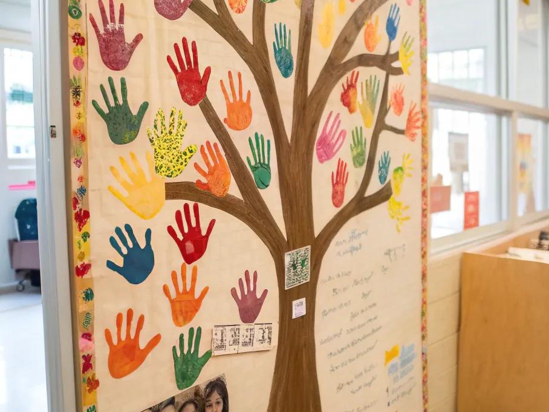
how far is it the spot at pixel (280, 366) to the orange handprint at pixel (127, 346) 1.4 feet
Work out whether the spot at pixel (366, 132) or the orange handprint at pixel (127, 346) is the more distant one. the spot at pixel (366, 132)
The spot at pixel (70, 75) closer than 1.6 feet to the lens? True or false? false
